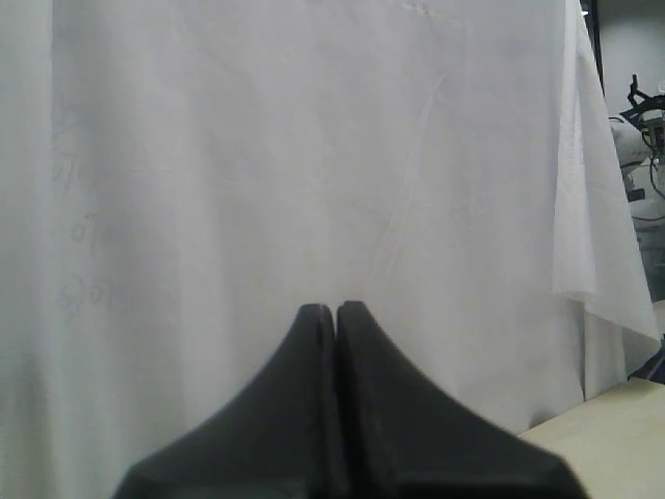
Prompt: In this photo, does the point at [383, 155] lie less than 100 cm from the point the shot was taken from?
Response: yes

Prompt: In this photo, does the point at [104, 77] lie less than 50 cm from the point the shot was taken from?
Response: no

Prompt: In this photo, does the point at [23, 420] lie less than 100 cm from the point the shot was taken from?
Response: yes

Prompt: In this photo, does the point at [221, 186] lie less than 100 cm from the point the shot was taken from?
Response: yes

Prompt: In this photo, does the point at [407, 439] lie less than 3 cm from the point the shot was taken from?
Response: no

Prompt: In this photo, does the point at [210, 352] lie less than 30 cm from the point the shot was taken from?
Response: no

